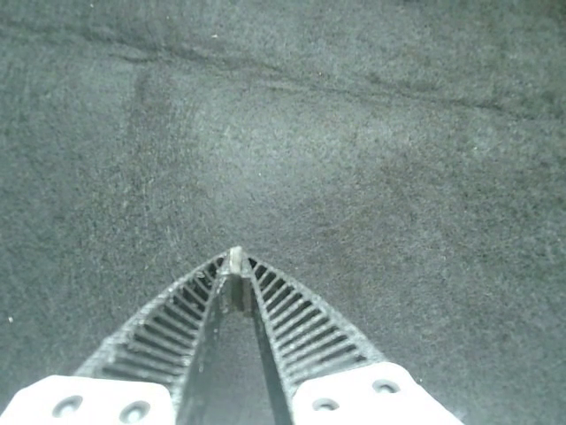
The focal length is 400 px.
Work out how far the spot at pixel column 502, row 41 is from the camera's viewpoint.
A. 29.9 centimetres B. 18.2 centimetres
B
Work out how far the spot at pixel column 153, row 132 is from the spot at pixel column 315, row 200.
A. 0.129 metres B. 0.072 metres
B
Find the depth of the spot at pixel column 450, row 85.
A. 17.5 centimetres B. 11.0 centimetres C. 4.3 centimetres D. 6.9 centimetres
A
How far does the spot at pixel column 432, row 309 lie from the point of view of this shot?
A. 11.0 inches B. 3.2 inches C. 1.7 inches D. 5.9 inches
D
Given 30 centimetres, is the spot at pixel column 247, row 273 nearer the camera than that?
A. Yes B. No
A
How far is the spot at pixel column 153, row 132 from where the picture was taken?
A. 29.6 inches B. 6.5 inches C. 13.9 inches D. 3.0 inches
B
